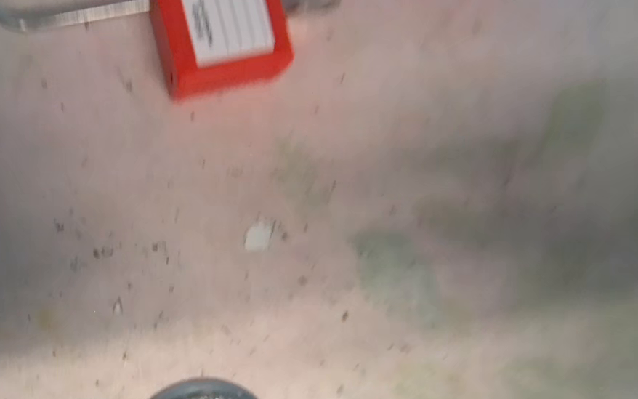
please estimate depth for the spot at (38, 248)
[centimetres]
15.7 cm
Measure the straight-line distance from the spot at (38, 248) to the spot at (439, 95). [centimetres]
18.2 cm
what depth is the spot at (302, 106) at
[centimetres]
21.2 cm
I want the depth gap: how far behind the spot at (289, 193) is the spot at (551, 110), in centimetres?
6.5 cm
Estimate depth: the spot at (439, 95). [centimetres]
24.3 cm
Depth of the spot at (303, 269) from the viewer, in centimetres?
20.3 cm
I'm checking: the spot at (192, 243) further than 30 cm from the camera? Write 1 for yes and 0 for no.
0
